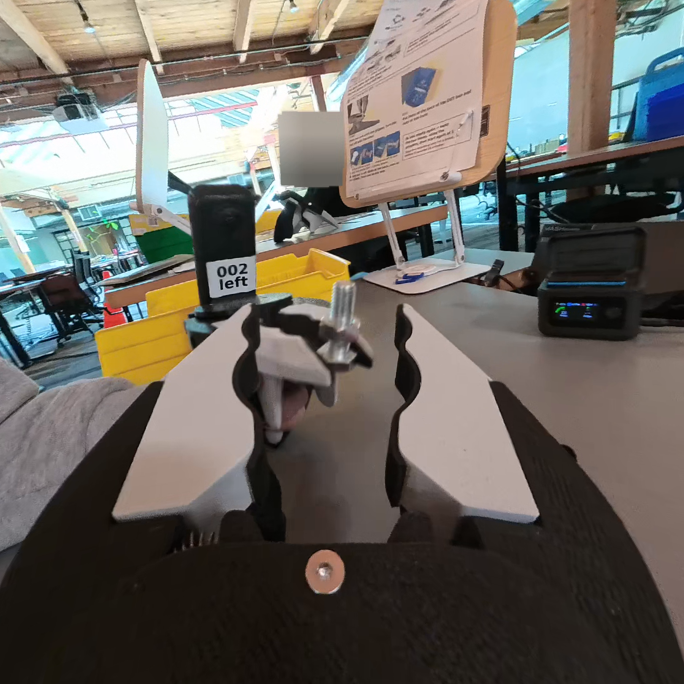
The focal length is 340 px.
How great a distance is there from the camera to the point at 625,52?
3871mm

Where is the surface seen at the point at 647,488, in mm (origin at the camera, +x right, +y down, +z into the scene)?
(155, 75, 184)

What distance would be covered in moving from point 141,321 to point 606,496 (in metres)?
0.391

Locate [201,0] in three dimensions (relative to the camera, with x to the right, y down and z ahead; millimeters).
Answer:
(-1750, -4193, 4014)

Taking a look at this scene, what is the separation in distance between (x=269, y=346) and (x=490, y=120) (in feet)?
1.669

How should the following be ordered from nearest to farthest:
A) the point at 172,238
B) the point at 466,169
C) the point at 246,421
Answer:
the point at 246,421, the point at 466,169, the point at 172,238

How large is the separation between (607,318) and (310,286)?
0.282 meters

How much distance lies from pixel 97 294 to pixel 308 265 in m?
4.927

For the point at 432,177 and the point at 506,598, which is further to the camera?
the point at 432,177

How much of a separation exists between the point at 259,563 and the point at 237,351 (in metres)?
0.063

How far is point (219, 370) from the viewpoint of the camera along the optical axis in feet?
0.312

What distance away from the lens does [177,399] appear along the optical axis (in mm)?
85

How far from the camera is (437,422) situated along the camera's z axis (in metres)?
0.081

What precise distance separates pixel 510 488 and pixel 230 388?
0.221ft

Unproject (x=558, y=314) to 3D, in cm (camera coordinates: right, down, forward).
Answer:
(20.2, -2.7, 33.0)

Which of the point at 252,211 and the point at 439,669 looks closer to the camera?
the point at 439,669

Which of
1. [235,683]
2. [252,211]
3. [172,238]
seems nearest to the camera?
[235,683]

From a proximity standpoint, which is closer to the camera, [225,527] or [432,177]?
[225,527]

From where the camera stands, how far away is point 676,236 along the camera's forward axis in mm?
390

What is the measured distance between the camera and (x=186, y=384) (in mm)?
90

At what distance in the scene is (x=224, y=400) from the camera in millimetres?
85

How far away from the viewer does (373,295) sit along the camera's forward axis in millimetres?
615

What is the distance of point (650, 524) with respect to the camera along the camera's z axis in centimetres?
16.8
